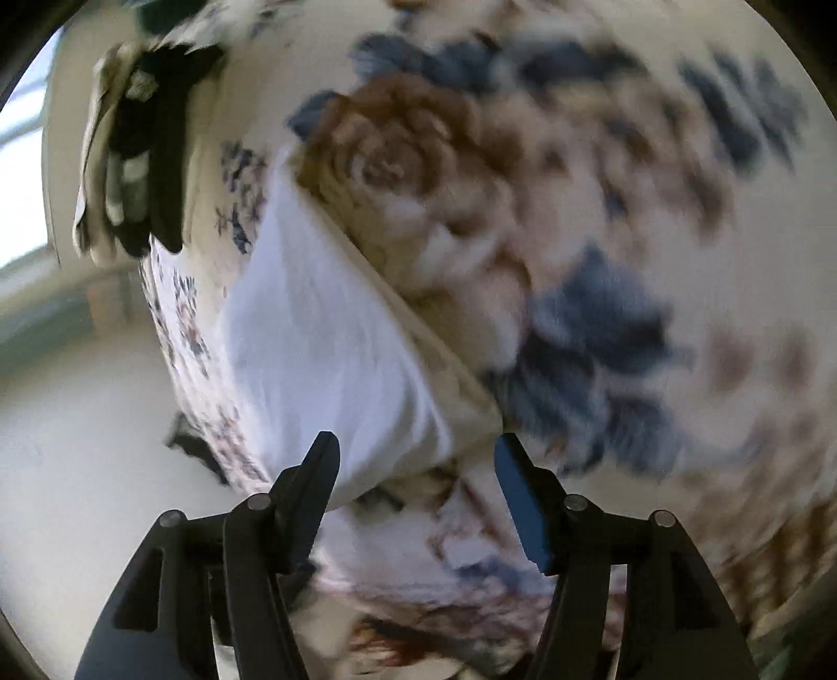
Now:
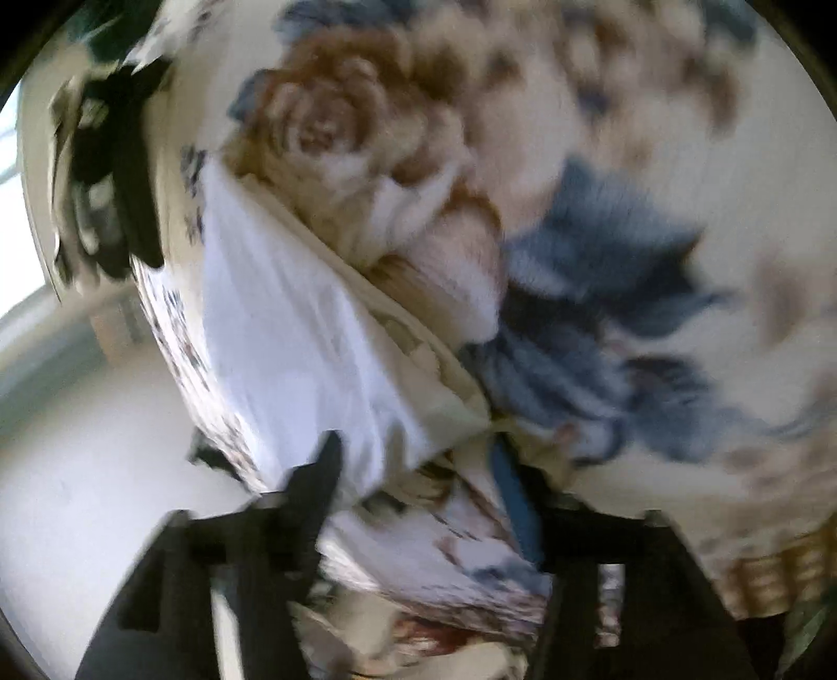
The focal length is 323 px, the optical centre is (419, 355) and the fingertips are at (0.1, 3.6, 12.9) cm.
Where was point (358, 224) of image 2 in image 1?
[410, 259]
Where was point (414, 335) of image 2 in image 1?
[443, 357]
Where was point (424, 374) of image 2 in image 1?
[448, 390]
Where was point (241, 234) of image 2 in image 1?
[307, 247]
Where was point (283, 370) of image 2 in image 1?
[312, 372]
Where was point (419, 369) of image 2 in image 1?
[444, 385]
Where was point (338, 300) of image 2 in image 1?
[379, 318]
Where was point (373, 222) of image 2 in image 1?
[424, 261]
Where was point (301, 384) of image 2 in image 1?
[329, 386]
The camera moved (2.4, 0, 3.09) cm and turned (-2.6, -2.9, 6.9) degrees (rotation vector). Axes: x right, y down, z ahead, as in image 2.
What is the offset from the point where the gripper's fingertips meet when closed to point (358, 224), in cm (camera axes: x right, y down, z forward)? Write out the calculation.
Match in image 1: (410, 259)
Lens distortion: small
Without the rotation = (410, 259) rotated by (2.6, 2.9, -6.9) degrees = (414, 244)
Disparity in x = 414 - 358 = 56 px
Pixels from centre = 414 - 419 = -5 px
Depth = (focal length * move right - pixels from centre * move ahead) / disparity = (323 * 2.4 - (-5) * 3.09) / 56 = (775.2 - (-15.45)) / 56 = 790.65 / 56 = 14.1 cm
Right of the camera ≈ -2.9 cm
Down from the camera ≈ -6.2 cm
From the fingertips = (right, down, depth) - fingertips = (-2.9, -6.2, 14.1) - (0.1, 3.6, 12.9) = (-3.0, -9.8, 1.2) cm
Would the fingertips close on that exact spot? no
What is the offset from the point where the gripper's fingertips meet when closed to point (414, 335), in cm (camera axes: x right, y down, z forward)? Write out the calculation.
Match in image 1: (443, 357)
Lens distortion: small
Without the rotation = (443, 357) rotated by (2.6, 2.9, -6.9) degrees = (459, 338)
Disparity in x = 459 - 414 = 45 px
Pixels from centre = 459 - 419 = 40 px
Depth = (focal length * move right - pixels from centre * move ahead) / disparity = (323 * 2.4 - 40 * 3.09) / 45 = (775.2 - 123.6) / 45 = 651.6 / 45 = 14.5 cm
Right of the camera = (x - centre x) * depth / focal length = (414 - 419) * 14.5 / 323 = -0.2 cm
Down from the camera = (y - centre y) * depth / focal length = (335 - 355) * 14.5 / 323 = -0.9 cm
From the fingertips = (right, down, depth) - fingertips = (-0.2, -0.9, 14.5) - (0.1, 3.6, 12.9) = (-0.3, -4.5, 1.6) cm
Would the fingertips close on that exact spot? no
